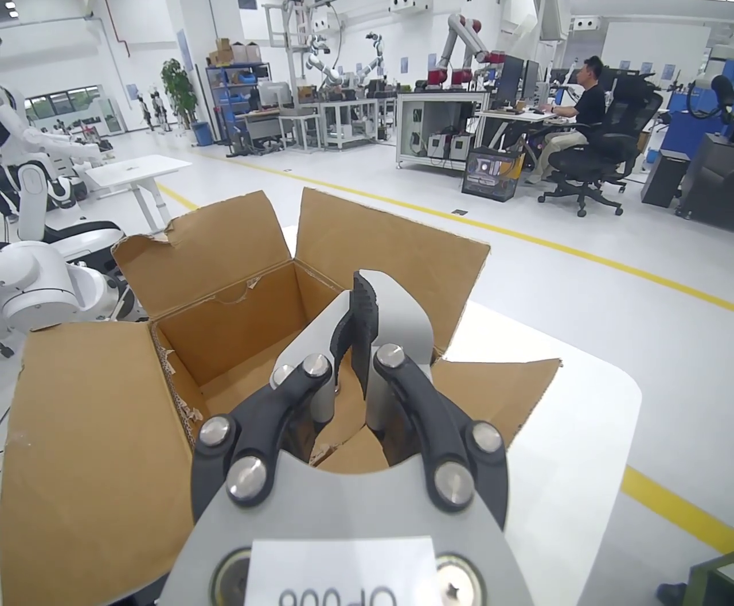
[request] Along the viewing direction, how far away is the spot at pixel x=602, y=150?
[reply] 2.1m
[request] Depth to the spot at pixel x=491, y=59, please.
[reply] 2.9m
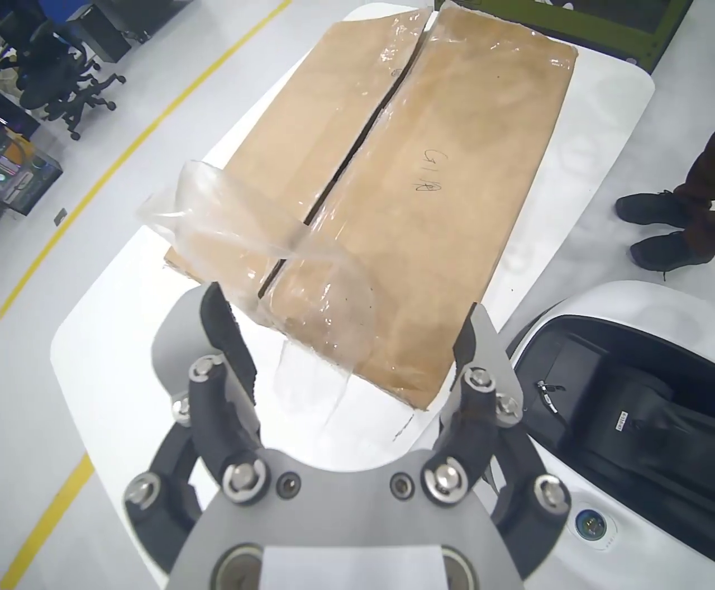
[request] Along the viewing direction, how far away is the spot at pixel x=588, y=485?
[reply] 0.4m
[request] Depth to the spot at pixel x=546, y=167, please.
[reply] 0.3m
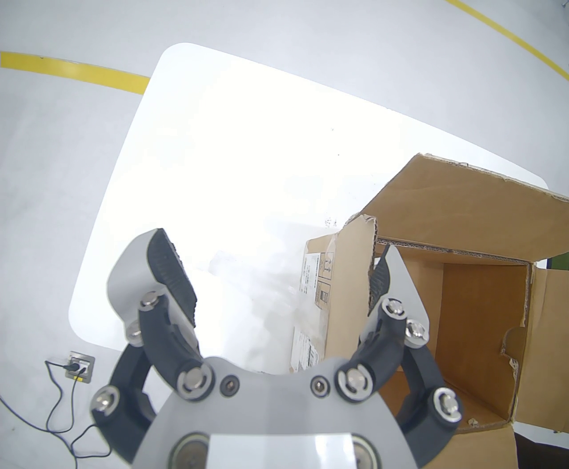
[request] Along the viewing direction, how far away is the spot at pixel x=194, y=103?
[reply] 0.4m
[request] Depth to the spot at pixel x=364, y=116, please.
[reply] 0.4m
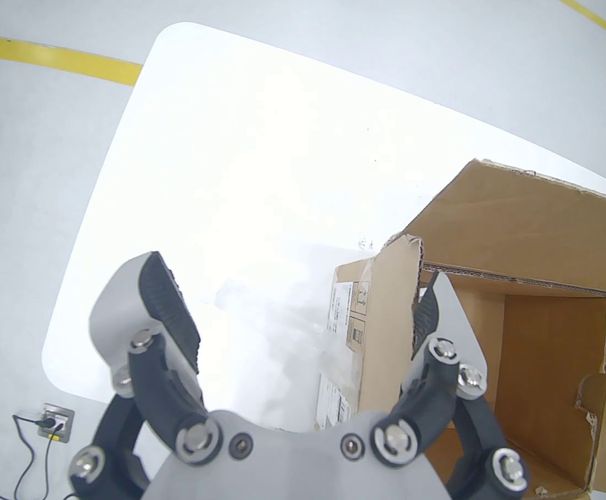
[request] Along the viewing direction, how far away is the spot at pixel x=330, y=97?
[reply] 0.4m
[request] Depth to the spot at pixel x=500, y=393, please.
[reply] 0.4m
